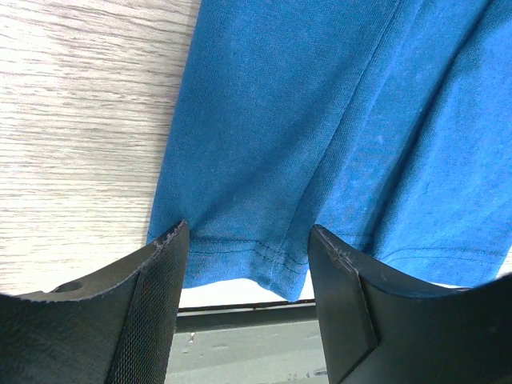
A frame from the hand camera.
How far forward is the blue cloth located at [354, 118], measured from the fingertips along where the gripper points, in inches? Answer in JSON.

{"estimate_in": 1.4}

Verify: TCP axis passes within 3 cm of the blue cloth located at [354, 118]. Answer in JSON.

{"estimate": false}

